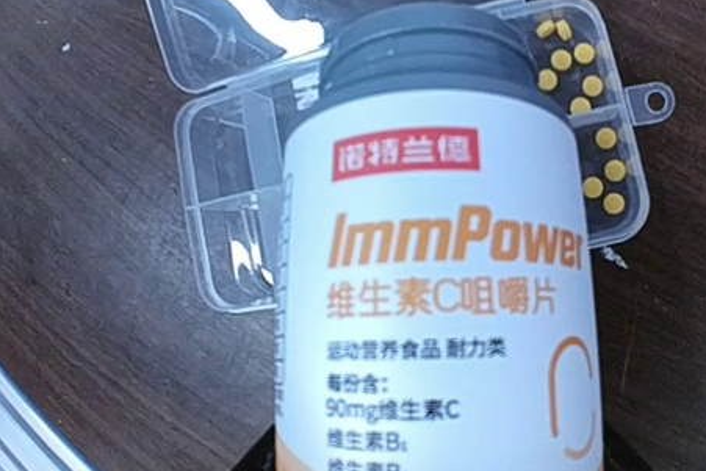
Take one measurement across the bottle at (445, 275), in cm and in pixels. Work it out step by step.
Actual size: about 4.5 cm
Edge pixels: (277, 275), (590, 275)
Size in pixels = 590 - 277 = 313 px
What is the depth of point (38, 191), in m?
0.18
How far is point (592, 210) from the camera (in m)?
0.13
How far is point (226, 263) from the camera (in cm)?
14.7
